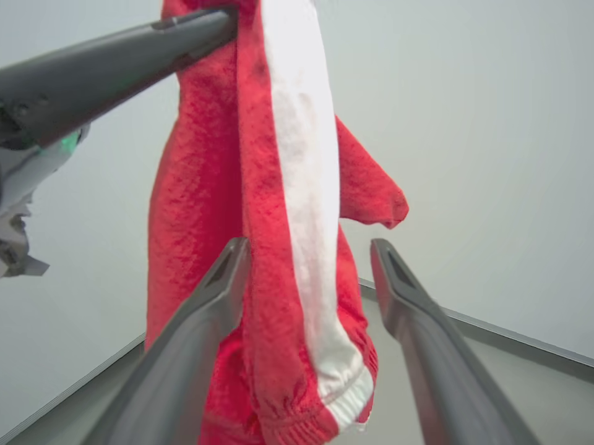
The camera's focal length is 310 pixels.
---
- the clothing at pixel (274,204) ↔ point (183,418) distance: 2.8 inches
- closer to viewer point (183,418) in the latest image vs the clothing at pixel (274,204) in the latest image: Point (183,418) in the latest image
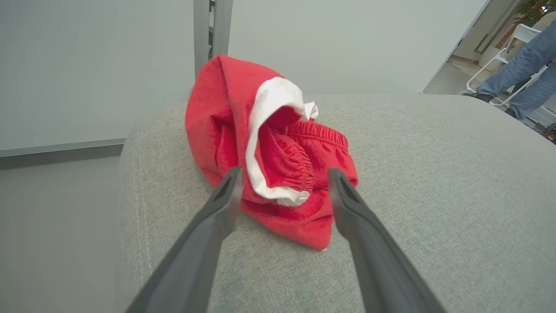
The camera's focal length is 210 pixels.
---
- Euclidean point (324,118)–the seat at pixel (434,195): 6.5 inches
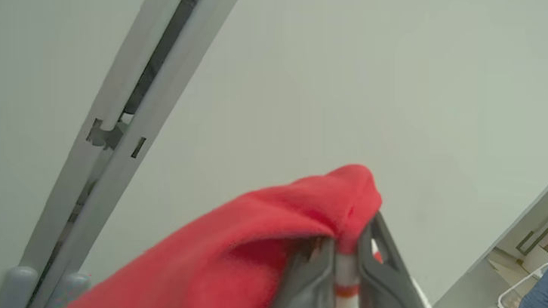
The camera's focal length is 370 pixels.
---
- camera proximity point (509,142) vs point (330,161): Point (330,161)
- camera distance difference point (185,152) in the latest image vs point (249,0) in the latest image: 3.2 inches
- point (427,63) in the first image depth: 19.3 inches
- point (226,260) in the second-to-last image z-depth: 6.2 inches
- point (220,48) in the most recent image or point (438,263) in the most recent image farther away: Point (438,263) in the most recent image
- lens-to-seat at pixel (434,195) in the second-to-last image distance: 9.3 inches
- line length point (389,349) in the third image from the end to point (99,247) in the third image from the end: 24.3 inches
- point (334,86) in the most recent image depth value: 23.3 inches
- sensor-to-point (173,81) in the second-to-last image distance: 20.3 inches
